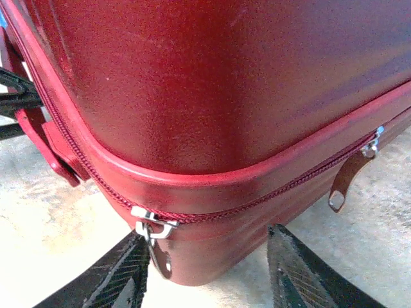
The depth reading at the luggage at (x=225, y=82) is 0.05 meters.
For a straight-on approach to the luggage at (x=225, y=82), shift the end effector 0.00 meters right and 0.06 meters up.
